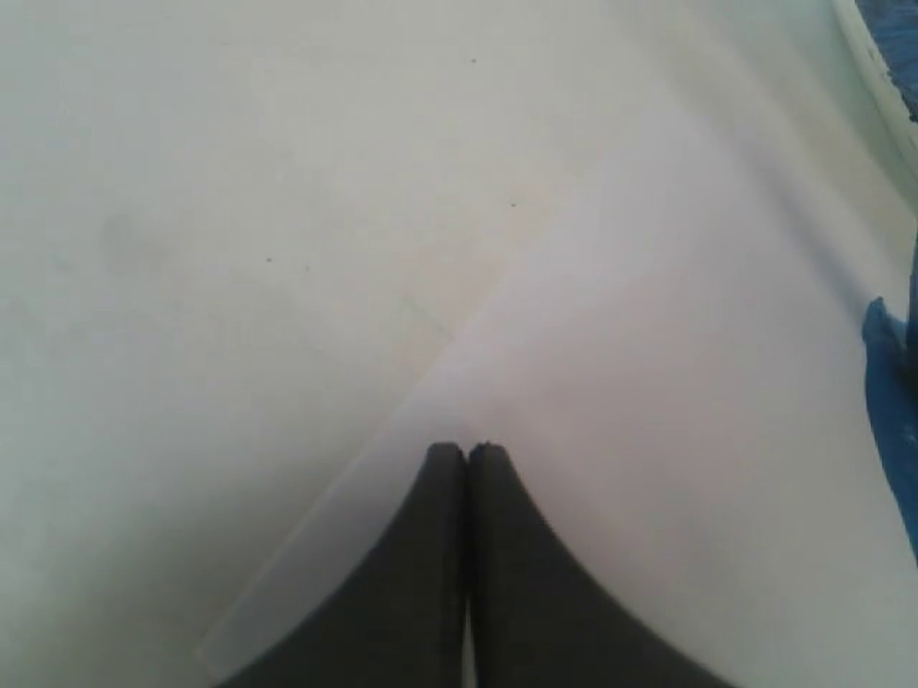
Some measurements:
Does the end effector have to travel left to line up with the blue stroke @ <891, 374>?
nope
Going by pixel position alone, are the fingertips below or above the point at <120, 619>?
above
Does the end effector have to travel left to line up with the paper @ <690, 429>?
nope
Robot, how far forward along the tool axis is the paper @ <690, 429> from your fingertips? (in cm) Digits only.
2.8
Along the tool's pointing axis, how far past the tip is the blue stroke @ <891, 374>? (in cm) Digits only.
6.2
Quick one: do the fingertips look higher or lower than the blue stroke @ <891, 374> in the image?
lower
